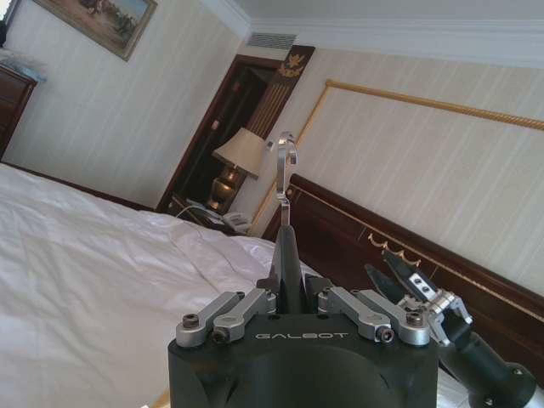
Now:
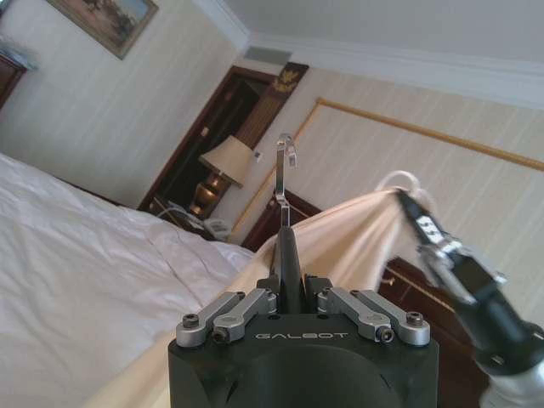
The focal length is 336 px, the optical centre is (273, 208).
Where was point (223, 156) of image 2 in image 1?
[235, 149]
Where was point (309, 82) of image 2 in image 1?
[317, 64]
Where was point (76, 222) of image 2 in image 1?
[101, 233]
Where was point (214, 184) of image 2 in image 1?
[230, 177]
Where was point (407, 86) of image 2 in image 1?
[419, 58]
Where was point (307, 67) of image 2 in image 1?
[313, 49]
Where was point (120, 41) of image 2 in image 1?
[123, 42]
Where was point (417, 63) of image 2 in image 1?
[429, 33]
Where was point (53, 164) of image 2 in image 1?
[71, 172]
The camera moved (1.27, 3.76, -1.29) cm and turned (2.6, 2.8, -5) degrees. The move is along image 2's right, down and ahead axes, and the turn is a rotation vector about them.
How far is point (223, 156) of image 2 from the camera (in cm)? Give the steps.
Same point in image 1: (235, 149)
Lens distortion: small
Corrected for the turn = (235, 149) rotated by (-2.6, -2.8, 5) degrees = (223, 160)
Shift in y = 160 - 156 = 4 px, too small to triangulate
Estimated depth ≈ 270.8 cm
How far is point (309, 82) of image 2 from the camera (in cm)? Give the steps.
Same point in image 1: (317, 64)
Lens distortion: small
Corrected for the turn = (317, 64) rotated by (-2.6, -2.8, 5) degrees = (311, 86)
Shift in y = 86 - 82 = 4 px, too small to triangulate
Estimated depth ≈ 298.8 cm
